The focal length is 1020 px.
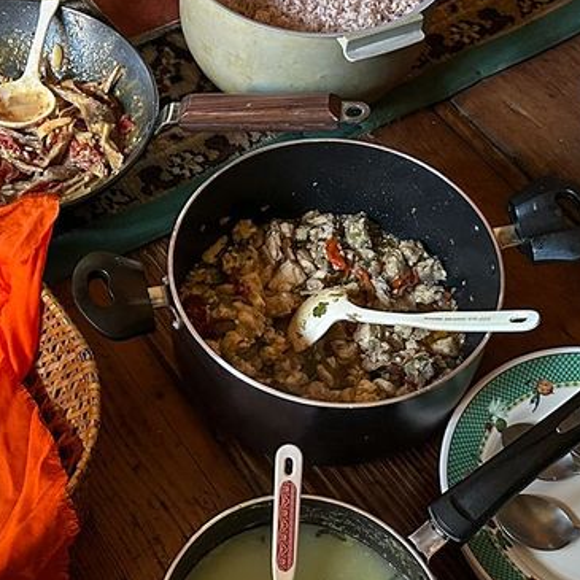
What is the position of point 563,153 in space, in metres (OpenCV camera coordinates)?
(0.31, -0.15, 1.16)

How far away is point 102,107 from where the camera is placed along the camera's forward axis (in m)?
1.10

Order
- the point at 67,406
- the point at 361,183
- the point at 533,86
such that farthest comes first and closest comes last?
the point at 533,86 > the point at 361,183 > the point at 67,406

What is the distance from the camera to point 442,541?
0.72 meters

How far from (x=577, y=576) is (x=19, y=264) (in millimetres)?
519

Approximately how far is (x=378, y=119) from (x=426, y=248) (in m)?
0.26

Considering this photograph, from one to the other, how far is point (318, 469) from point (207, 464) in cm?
10

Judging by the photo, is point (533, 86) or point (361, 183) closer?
point (361, 183)

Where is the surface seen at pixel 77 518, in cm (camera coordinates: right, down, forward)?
(-15, 17, 73)

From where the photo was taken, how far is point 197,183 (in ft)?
3.62

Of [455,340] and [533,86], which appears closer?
[455,340]

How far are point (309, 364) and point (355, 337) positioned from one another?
1.9 inches

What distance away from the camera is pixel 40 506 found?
0.71 meters

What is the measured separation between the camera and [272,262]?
0.94 m

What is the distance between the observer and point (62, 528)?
0.72 metres

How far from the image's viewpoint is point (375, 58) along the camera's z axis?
3.50 feet

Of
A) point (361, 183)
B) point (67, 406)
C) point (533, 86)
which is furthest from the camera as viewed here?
point (533, 86)

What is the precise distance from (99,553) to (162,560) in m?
0.05

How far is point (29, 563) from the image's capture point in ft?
2.31

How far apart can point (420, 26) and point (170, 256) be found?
415 millimetres

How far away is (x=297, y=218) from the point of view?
0.99 metres

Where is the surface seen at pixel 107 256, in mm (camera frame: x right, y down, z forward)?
(-147, -27, 824)

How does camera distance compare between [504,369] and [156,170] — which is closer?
[504,369]
